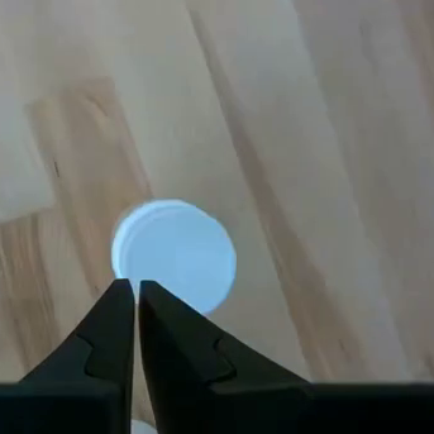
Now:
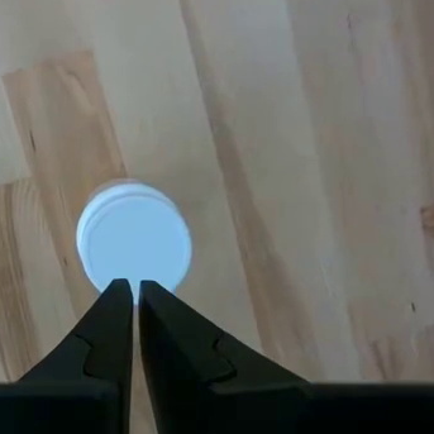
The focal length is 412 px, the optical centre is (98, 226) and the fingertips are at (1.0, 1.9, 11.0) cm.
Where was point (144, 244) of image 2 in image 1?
[187, 257]
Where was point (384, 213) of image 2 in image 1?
[420, 218]
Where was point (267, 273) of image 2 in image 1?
[306, 289]
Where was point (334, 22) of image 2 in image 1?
[348, 30]
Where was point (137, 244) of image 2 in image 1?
[179, 258]
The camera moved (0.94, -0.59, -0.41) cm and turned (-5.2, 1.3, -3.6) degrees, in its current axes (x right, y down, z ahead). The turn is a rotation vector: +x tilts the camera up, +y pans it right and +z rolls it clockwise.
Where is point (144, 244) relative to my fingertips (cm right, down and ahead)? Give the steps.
Match in image 1: (187, 257)
Lens distortion: small
Corrected for the turn = (187, 257) rotated by (5.2, -1.3, 3.6) degrees = (176, 225)
Disparity in x = 176 - 144 = 32 px
Pixels from centre = 176 - 98 = 78 px
Depth = (focal length * move right - pixels from centre * move ahead) / disparity = (412 * 0.94 - 78 * (-0.41)) / 32 = (387.28 - (-31.98)) / 32 = 419.26 / 32 = 13.1 cm
Right of the camera = (x - centre x) * depth / focal length = (144 - 98) * 13.1 / 412 = 1.5 cm
Down from the camera = (y - centre y) * depth / focal length = (244 - 226) * 13.1 / 412 = 0.6 cm
Offset = (right, down, depth) - fingertips = (1.5, 0.6, 13.1) - (1.0, 1.9, 11.0) = (0.5, -1.3, 2.1) cm
Is that point where the fingertips would close? no
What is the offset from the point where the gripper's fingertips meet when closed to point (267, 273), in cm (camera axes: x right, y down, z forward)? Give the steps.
Match in image 1: (306, 289)
Lens distortion: small
Corrected for the turn = (306, 289) rotated by (5.2, -1.3, 3.6) degrees = (289, 263)
Disparity in x = 289 - 267 = 22 px
Pixels from centre = 289 - 98 = 191 px
Depth = (focal length * move right - pixels from centre * move ahead) / disparity = (412 * 0.94 - 191 * (-0.41)) / 22 = (387.28 - (-78.31)) / 22 = 465.59 / 22 = 21.2 cm
Right of the camera = (x - centre x) * depth / focal length = (267 - 98) * 21.2 / 412 = 8.7 cm
Down from the camera = (y - centre y) * depth / focal length = (273 - 226) * 21.2 / 412 = 2.4 cm
Offset = (right, down, depth) - fingertips = (8.7, 2.4, 21.2) - (1.0, 1.9, 11.0) = (7.7, 0.5, 10.2) cm
Is that point where the fingertips would close? no
